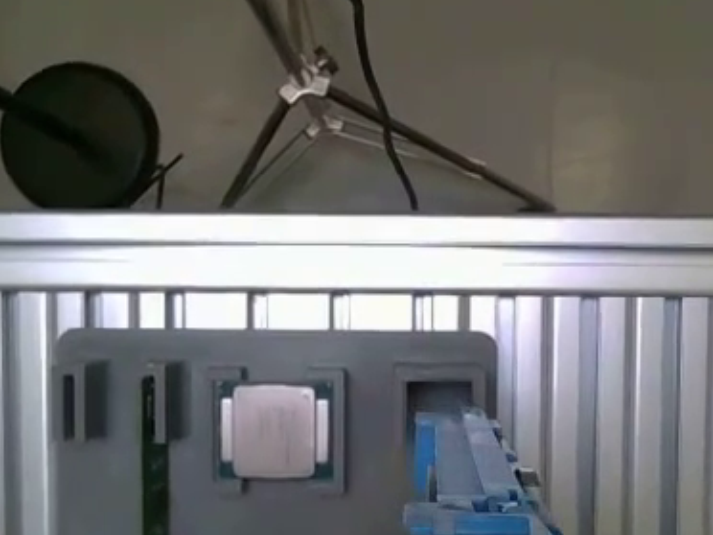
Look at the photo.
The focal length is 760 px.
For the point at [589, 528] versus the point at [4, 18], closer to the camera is the point at [589, 528].
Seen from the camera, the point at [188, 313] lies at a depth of thirty-seven centimetres.
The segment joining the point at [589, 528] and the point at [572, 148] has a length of ninety-two centimetres.
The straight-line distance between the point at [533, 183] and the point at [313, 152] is thirty-four centimetres.
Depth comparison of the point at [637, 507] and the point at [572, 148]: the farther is the point at [572, 148].
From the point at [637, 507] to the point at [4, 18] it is one hundred twenty-two centimetres.
